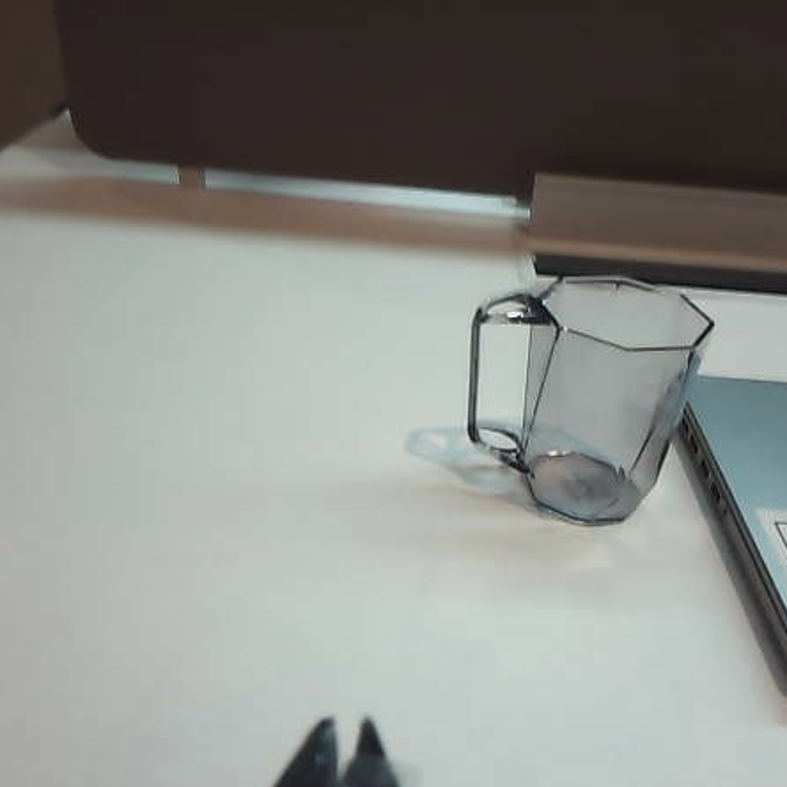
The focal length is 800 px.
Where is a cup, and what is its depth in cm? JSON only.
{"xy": [605, 392], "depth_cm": 35.5}
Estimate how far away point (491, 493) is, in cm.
41.6
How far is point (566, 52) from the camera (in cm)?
68.1
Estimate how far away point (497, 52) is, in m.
0.683
